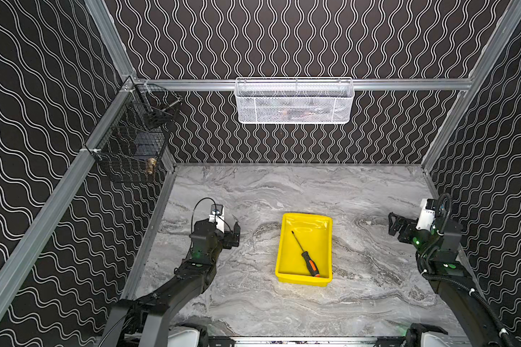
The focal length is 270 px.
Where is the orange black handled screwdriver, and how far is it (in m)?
(312, 266), 0.893 m
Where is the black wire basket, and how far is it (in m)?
(131, 148), 0.954 m
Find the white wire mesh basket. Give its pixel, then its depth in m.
(304, 101), 0.615 m
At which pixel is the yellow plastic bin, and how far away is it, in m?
(314, 233), 1.007 m
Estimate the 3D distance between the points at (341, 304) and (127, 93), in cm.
98.7
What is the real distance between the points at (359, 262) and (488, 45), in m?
0.820
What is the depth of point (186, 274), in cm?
62.0
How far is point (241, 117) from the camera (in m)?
0.927
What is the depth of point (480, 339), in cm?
46.3
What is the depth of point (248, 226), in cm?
103.1
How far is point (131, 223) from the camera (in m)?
0.966
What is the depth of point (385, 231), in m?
1.019
